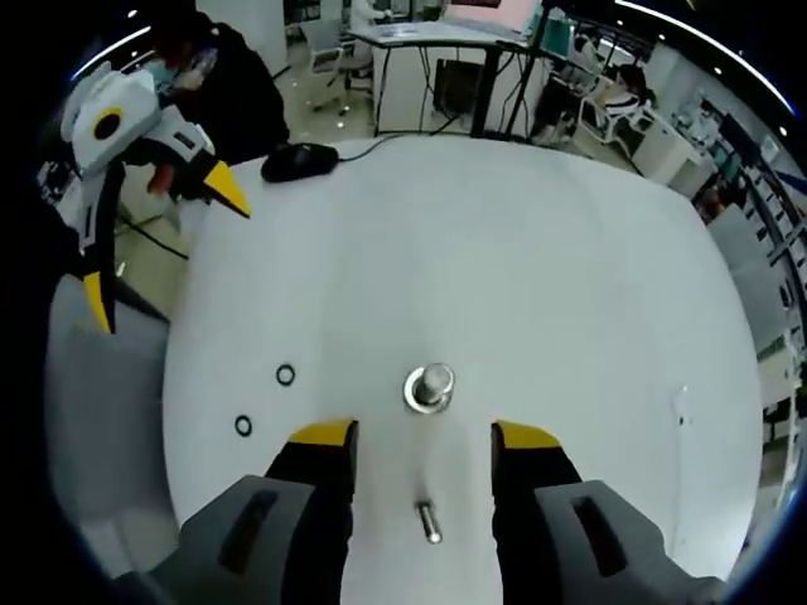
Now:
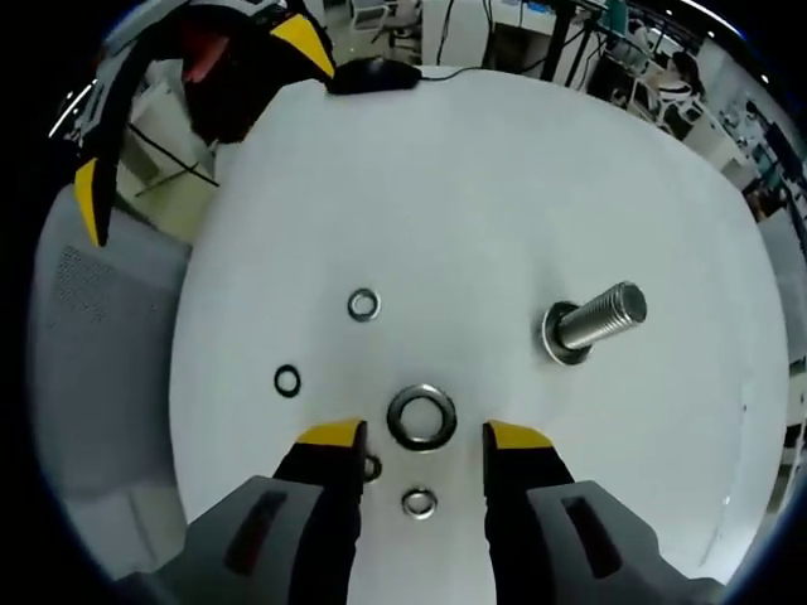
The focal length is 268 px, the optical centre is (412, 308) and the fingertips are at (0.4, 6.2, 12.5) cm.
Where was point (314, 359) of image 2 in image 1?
[261, 410]
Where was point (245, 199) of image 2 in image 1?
[206, 284]
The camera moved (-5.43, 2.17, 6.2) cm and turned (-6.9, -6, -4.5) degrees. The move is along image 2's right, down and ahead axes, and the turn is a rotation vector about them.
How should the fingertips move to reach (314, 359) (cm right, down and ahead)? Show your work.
Same point in image 1: (261, 410)
Lens distortion: too large to triangulate
Depth ≈ 13.9 cm
Right of the camera ≈ -5.4 cm
Down from the camera ≈ 2.8 cm
Offset = (right, down, depth) − fingertips = (-5.4, 2.8, 13.9) − (0.4, 6.2, 12.5) = (-5.8, -3.4, 1.4) cm
Between the fingers? no
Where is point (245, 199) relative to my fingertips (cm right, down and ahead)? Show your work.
Same point in image 1: (206, 284)
Lens distortion: too large to triangulate
Depth ≈ 17.9 cm
Right of the camera ≈ -14.0 cm
Down from the camera ≈ -9.1 cm
Offset = (right, down, depth) − fingertips = (-14.0, -9.1, 17.9) − (0.4, 6.2, 12.5) = (-14.4, -15.3, 5.4) cm
Between the fingers? no
